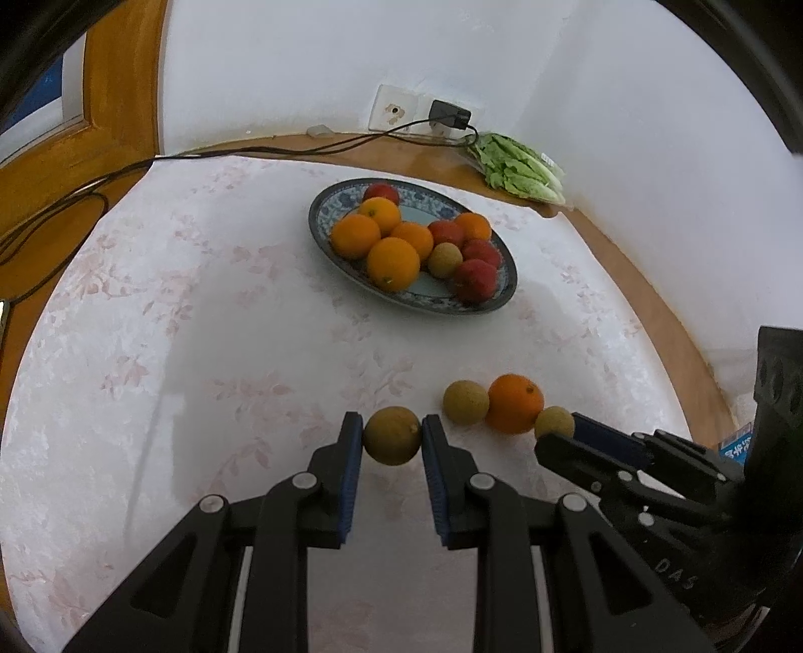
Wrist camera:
* **gripper opening for the red fruit located at (475, 277) (cm):** 3.0
* **camera range to the blue floral-rimmed ceramic plate located at (422, 205) (cm):** 28.3
* **the pale flowered cloth located at (199, 347) observed depth (cm):** 14.4
